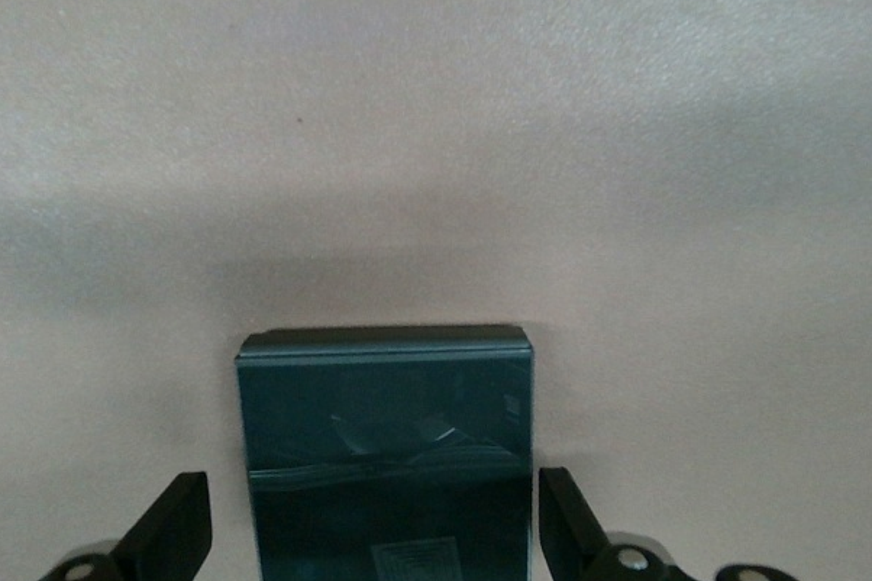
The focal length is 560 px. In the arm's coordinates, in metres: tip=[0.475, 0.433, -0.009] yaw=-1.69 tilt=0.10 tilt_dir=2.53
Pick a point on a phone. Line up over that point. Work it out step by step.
Phone: at (386, 470)
Spot straight below the gripper: (374, 480)
Offset right in the image ≈ 0.005 m
Offset up in the image ≈ 0.016 m
Image right, in the arm's axes = (cos(yaw), sin(yaw)) = (cos(-1.69), sin(-1.69)) = (-0.119, -0.993)
Image up, in the arm's axes = (-sin(yaw), cos(yaw)) = (0.993, -0.119)
Move = offset right × image right + offset up × image up = 0.005 × (-0.119, -0.993) + 0.016 × (0.993, -0.119) = (0.015, -0.007) m
Target = tip + move = (0.475, 0.433) + (0.015, -0.007) = (0.490, 0.426) m
Length of the move = √(0.015² + (-0.007)²) = 0.017 m
Lined up before the move (within 0.02 m)? 0.017 < 0.02, so yes
